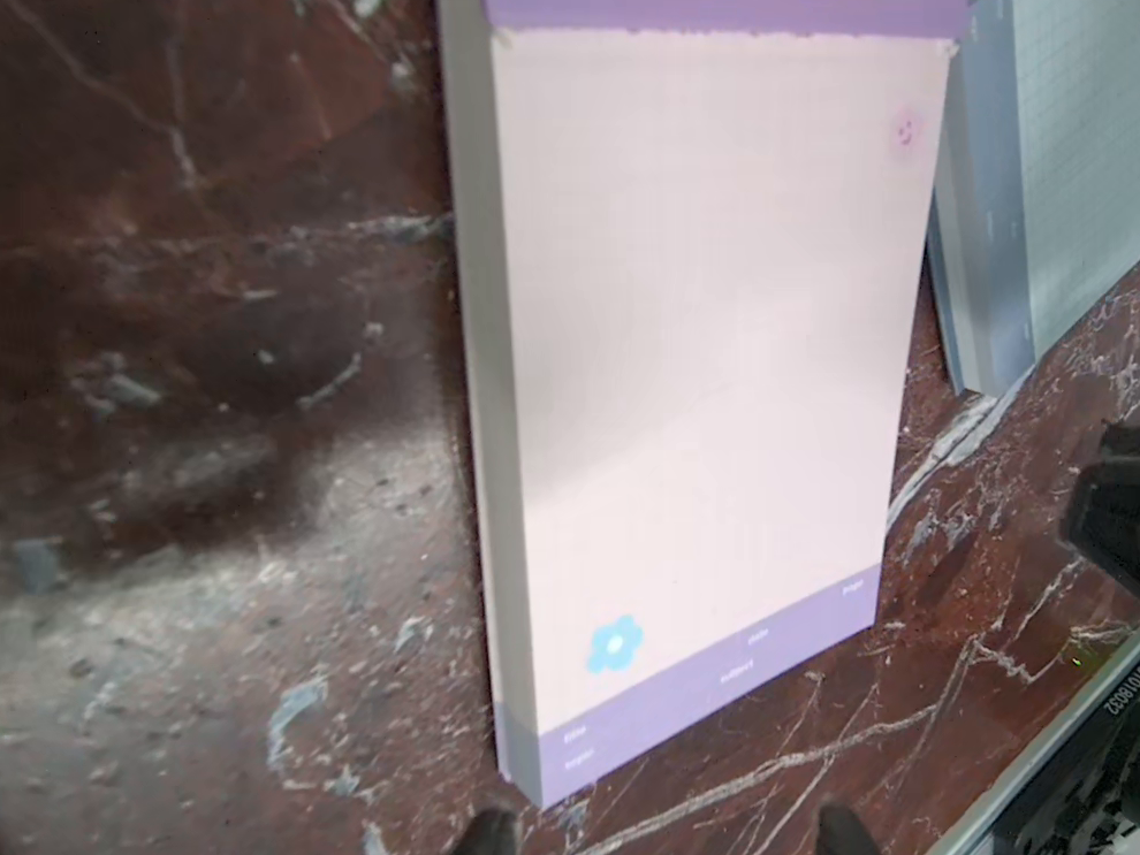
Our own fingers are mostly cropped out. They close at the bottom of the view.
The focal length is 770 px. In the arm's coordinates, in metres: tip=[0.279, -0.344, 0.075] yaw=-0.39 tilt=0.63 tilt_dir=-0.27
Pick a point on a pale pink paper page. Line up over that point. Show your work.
Pale pink paper page: pixel (713, 166)
Spot straight below the gripper: (495, 625)
Gap right in the image ≈ 0.039 m
Gap up in the image ≈ 0.068 m
Image right, in the arm's axes = (cos(yaw), sin(yaw)) = (cos(-0.39), sin(-0.39)) = (0.925, -0.380)
Image up, in the arm's axes = (-sin(yaw), cos(yaw)) = (0.380, 0.925)
Move = gap right · image right + gap up · image up = 0.039 · (0.925, -0.380) + 0.068 · (0.380, 0.925) = (0.062, 0.048) m
New position = tip + move = (0.279, -0.344) + (0.062, 0.048) = (0.341, -0.296) m
Length of the move = √(0.062² + 0.048²) = 0.078 m
Lined up before moving (within 0.02 m)? 0.078 ≥ 0.02, so no
